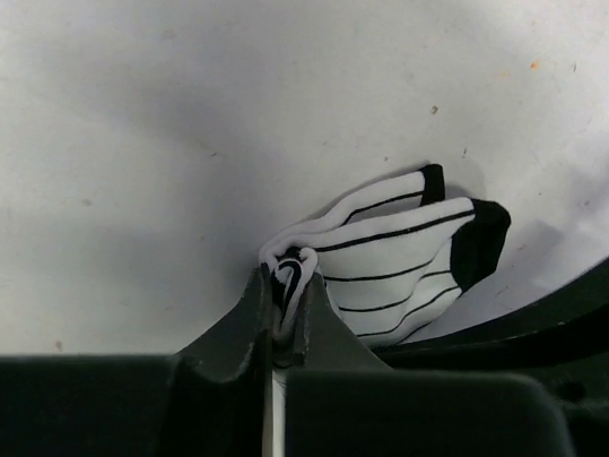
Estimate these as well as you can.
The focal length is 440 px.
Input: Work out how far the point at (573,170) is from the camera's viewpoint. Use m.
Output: Around 0.200 meters
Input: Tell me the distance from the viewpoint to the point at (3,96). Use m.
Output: Around 0.098 meters
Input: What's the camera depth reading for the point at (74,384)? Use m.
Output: Around 0.033 meters
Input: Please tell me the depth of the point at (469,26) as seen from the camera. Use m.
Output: Around 0.138 meters
